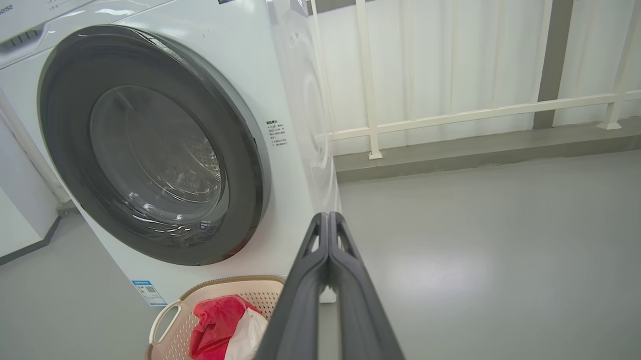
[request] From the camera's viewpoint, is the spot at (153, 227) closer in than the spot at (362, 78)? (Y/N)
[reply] Y
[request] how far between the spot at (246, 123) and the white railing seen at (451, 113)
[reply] ~44.1 inches
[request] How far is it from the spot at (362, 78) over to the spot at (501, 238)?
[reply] Just about 33.3 inches.
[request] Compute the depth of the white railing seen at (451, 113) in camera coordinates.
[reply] About 46.4 inches from the camera.
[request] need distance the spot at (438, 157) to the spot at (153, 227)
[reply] Roughly 46.5 inches.
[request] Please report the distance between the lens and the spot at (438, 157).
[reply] Around 47.0 inches.
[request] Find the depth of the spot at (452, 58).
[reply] 42.2 inches or so.
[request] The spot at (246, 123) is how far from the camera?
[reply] Roughly 15.4 inches.
